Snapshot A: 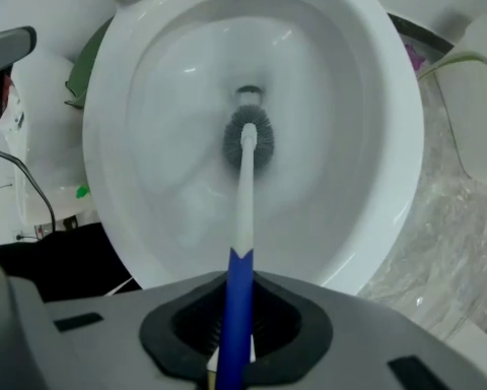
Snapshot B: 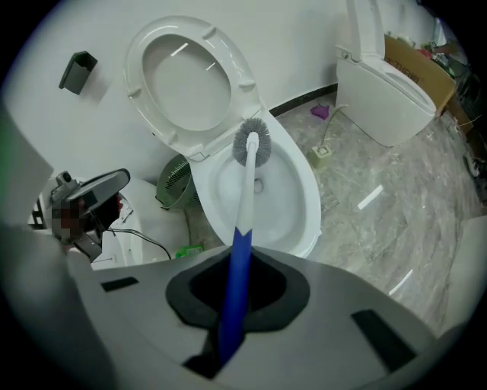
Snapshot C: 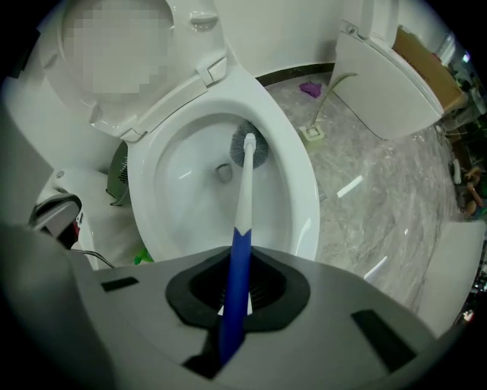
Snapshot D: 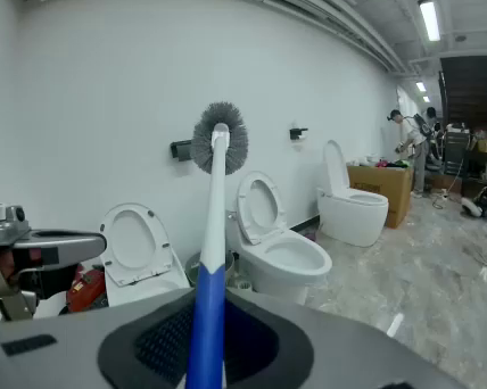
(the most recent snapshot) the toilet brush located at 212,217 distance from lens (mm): 116
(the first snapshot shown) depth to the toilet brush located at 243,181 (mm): 137
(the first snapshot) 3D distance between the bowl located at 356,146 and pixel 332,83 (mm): 120
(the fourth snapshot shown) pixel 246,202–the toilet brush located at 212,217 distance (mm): 971
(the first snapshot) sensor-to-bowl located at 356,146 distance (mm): 116
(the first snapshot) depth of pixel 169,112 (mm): 235
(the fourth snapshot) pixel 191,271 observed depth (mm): 1155
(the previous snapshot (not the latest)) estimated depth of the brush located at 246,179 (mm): 137
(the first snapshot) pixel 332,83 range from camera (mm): 166
